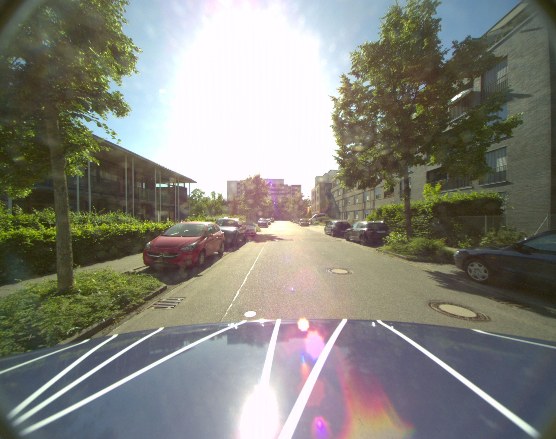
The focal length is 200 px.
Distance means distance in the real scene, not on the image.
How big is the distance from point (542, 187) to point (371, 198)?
20.9 meters

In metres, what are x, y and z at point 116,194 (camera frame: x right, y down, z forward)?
(-13.24, -2.21, 15.89)

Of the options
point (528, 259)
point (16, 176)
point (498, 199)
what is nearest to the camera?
point (16, 176)

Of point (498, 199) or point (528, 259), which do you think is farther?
point (498, 199)

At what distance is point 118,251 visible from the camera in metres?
7.66

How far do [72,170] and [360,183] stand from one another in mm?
11423

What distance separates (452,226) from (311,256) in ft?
34.6

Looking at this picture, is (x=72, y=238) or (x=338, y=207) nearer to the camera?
(x=72, y=238)

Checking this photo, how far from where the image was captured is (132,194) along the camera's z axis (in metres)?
16.8

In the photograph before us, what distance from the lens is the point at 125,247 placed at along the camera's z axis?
8.08 metres

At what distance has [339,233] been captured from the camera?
1697 centimetres

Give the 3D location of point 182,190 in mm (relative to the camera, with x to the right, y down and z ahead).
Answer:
(-13422, -4370, 27208)

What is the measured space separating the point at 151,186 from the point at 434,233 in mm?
27389

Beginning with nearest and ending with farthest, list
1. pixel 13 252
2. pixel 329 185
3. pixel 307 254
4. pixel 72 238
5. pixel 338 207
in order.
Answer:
1. pixel 13 252
2. pixel 72 238
3. pixel 307 254
4. pixel 338 207
5. pixel 329 185

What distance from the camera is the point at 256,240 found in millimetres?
15925

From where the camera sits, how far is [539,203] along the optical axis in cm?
1094

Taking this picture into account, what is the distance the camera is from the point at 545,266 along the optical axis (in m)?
3.43

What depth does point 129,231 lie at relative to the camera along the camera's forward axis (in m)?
8.40

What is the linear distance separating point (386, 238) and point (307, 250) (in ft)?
15.1

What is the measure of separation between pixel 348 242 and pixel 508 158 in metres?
11.2

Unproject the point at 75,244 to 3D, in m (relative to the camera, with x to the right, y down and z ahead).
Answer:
(-6.41, 0.70, 6.13)

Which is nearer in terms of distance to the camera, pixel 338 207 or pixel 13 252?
pixel 13 252

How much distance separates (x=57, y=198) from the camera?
3.06 m
